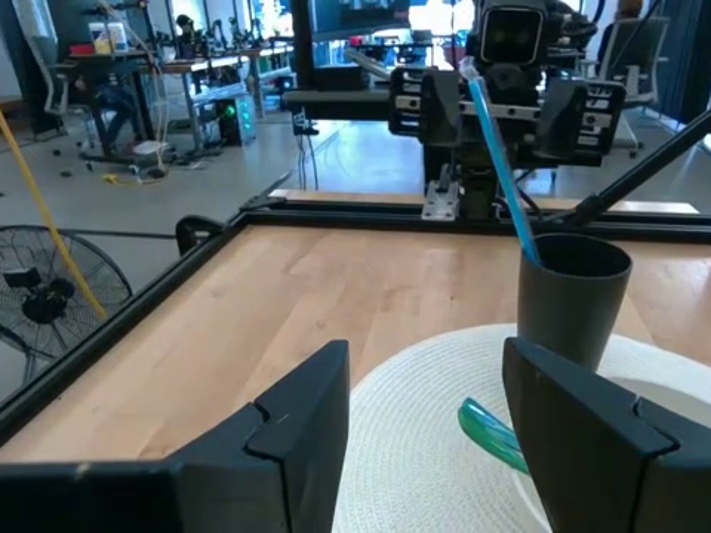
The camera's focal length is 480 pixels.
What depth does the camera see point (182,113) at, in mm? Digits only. 4808
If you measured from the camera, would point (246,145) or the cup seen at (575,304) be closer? cup seen at (575,304)
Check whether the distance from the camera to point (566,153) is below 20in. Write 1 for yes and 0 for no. 1
